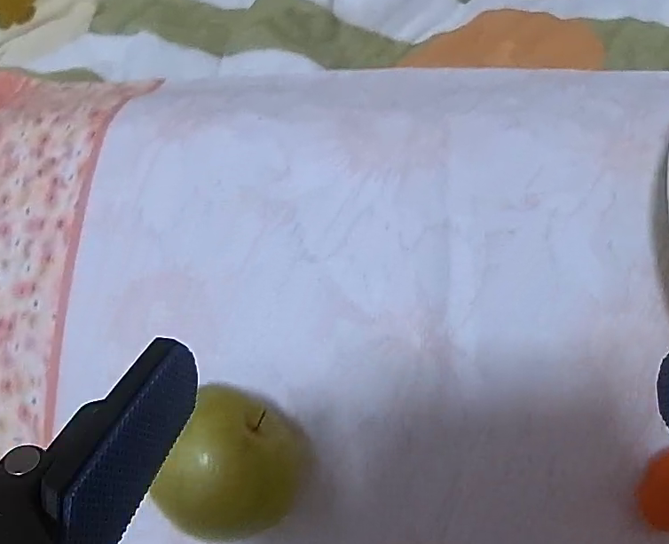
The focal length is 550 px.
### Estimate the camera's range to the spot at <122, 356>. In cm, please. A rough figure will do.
22 cm

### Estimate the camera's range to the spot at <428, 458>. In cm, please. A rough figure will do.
19 cm

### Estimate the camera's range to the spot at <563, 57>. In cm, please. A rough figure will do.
39 cm

